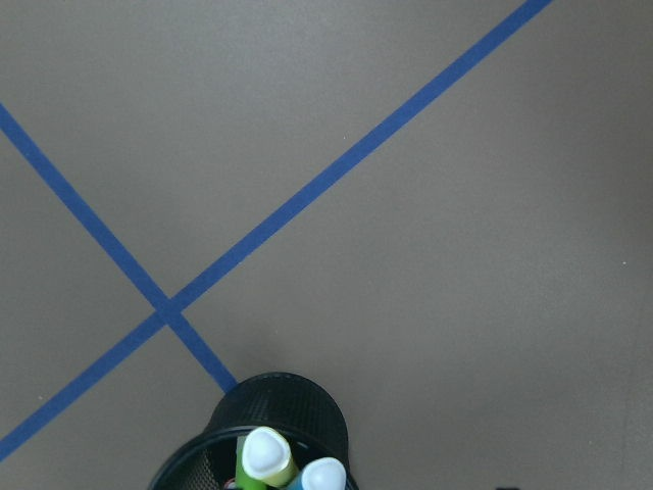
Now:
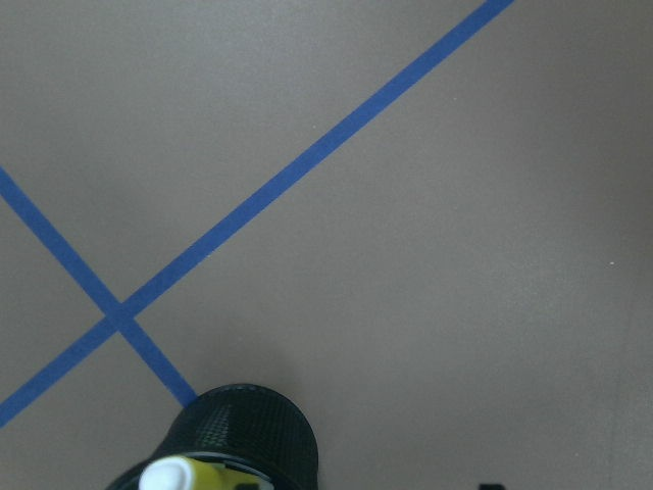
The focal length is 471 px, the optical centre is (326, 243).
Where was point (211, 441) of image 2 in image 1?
[258, 420]
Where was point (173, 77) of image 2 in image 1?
[217, 93]
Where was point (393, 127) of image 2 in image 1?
[417, 137]
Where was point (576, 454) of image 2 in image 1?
[590, 442]
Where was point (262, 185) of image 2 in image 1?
[297, 191]
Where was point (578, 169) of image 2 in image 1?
[591, 175]
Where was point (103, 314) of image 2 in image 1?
[154, 309]
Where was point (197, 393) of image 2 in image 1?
[237, 381]
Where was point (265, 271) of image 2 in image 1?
[300, 270]
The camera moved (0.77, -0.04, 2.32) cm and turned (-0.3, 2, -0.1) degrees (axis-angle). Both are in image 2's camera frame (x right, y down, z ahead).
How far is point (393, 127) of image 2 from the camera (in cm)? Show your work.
Same point in image 1: (417, 137)
Lens distortion: small
Without the rotation = (417, 137) rotated by (0.3, -2, 0.1) degrees = (400, 135)
Parallax in y = 135 - 127 = 8 px, too small to triangulate
Estimated depth ≈ 25.9 cm
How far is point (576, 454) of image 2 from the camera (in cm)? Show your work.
Same point in image 1: (590, 442)
Lens distortion: small
Without the rotation = (590, 442) rotated by (0.3, -2, 0.1) degrees = (568, 436)
Parallax in y = 436 - 454 = -18 px
Pixels from centre = 436 - 243 = 193 px
Depth = (focal length · move down - pixels from centre · move ahead) / parallax = (471 · (-0.04) - 193 · 2.32) / (-18) = (-18.84 - 447.76) / (-18) = -466.6 / (-18) = 25.9 cm
